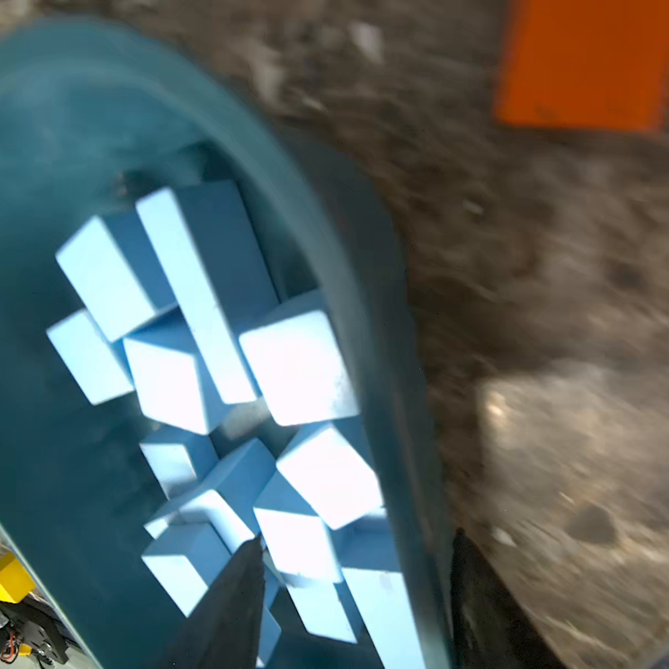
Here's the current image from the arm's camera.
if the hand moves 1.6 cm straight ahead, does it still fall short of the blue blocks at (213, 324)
yep
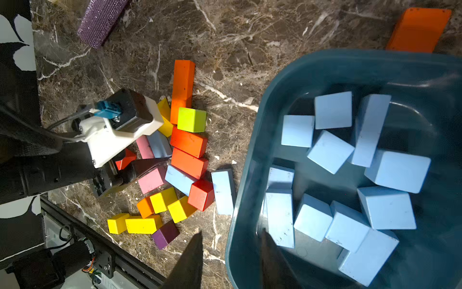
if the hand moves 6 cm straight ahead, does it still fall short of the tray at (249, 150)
yep
